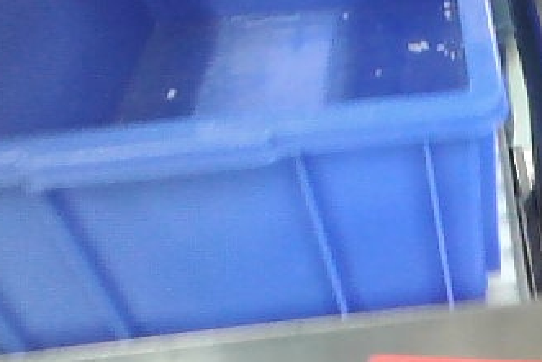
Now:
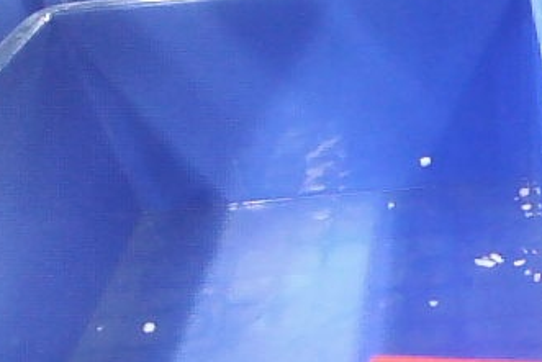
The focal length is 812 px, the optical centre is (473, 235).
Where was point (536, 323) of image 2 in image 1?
[450, 81]
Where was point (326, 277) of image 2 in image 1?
[299, 61]
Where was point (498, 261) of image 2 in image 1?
[425, 48]
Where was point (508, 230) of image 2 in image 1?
[434, 29]
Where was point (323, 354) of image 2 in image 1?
[299, 104]
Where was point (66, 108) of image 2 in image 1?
out of view
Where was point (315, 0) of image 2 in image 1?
out of view
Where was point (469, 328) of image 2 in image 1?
[403, 86]
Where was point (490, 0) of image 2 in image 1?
out of view
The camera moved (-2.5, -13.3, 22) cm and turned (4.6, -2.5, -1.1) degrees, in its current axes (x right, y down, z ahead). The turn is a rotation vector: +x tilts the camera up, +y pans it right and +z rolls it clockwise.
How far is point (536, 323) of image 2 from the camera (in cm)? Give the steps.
Match in image 1: (450, 81)
Lens distortion: small
Without the rotation = (450, 81) rotated by (-4.6, 2.5, 1.1) degrees = (488, 148)
Shift in y = 148 − 323 = -175 px
Pixels from centre = 148 − 235 = -87 px
Depth = (focal length × move down − pixels from centre × move ahead) ÷ shift = (812 × (-13.3) − (-87) × 22) ÷ (-175) = (-10799.6 − (-1914)) ÷ (-175) = -8885.6 ÷ (-175) = 50.8 cm
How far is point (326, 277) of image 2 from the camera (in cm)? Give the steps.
Match in image 1: (299, 61)
Lens distortion: small
Without the rotation = (299, 61) rotated by (-4.6, 2.5, 1.1) degrees = (341, 126)
Shift in y = 126 − 277 = -151 px
Pixels from centre = 126 − 235 = -109 px
Depth = (focal length × move down − pixels from centre × move ahead) ÷ shift = (812 × (-13.3) − (-109) × 22) ÷ (-151) = (-10799.6 − (-2398)) ÷ (-151) = -8401.6 ÷ (-151) = 55.6 cm
